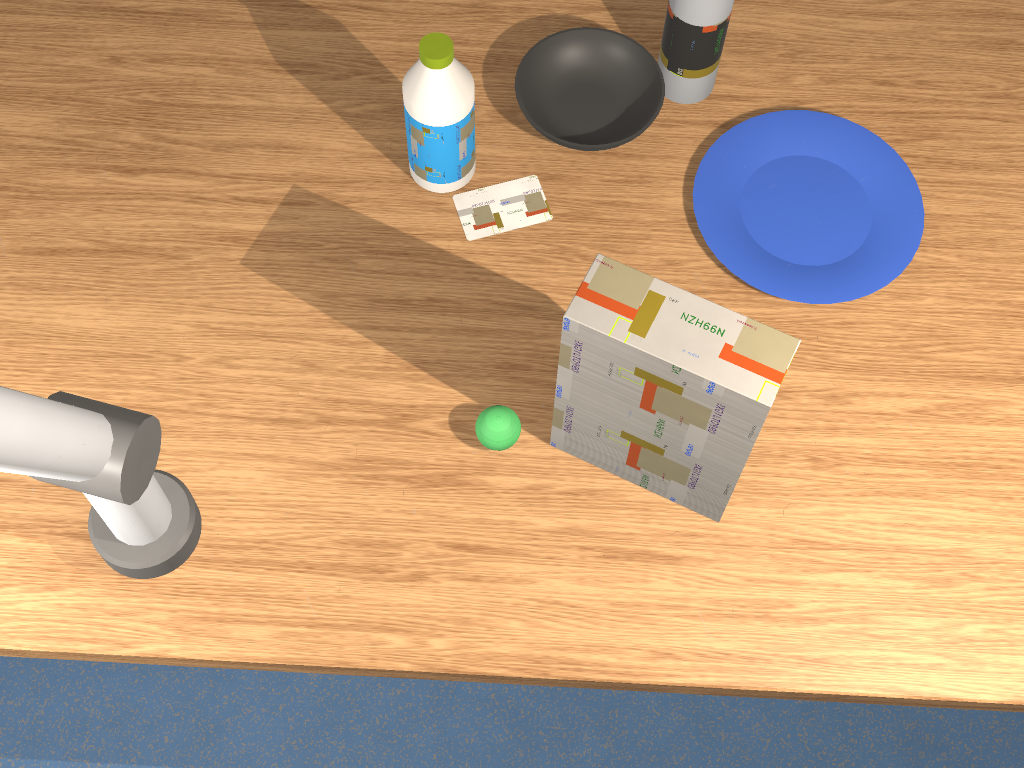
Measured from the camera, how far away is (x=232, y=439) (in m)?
1.173

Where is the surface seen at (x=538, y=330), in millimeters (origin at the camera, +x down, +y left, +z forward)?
(-49, -24, 1226)

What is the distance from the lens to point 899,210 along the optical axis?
1.276m

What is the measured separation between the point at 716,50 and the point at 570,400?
417 mm

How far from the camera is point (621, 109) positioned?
133.3 cm

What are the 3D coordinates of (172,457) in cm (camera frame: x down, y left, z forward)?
(6.4, 29.7, 116.5)

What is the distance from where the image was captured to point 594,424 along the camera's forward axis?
1095 millimetres

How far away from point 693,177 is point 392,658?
55.0 centimetres

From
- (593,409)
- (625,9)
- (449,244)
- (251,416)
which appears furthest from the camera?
(625,9)

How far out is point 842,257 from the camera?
49.64 inches

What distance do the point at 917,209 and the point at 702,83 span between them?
24.2cm

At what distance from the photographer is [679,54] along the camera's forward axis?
1.281 meters

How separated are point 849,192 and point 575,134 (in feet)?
0.895

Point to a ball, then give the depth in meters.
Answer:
[498, 427], 1.140 meters

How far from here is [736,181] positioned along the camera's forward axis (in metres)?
1.293

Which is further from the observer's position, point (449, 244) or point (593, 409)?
point (449, 244)

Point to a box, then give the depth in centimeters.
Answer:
[664,385], 98.1 centimeters

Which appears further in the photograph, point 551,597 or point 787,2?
point 787,2

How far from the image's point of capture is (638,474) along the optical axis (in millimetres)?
1139
